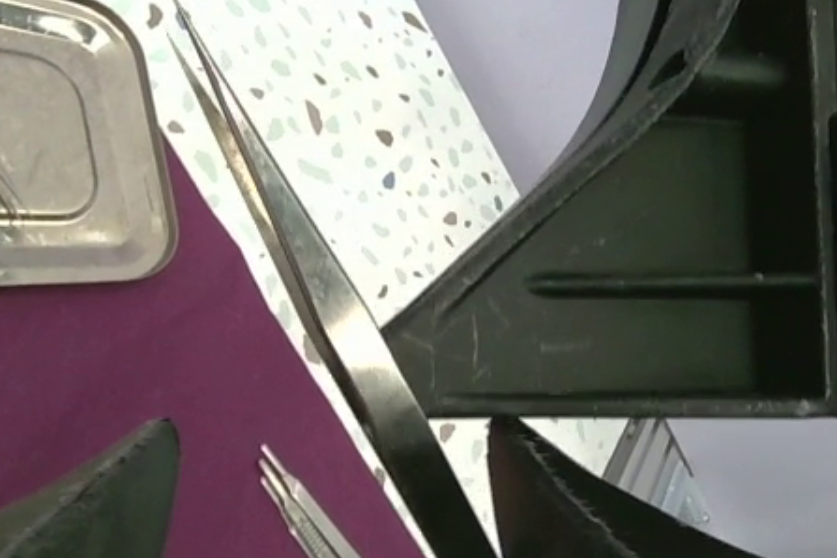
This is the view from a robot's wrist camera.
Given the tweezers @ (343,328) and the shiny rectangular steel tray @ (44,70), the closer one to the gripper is the tweezers.
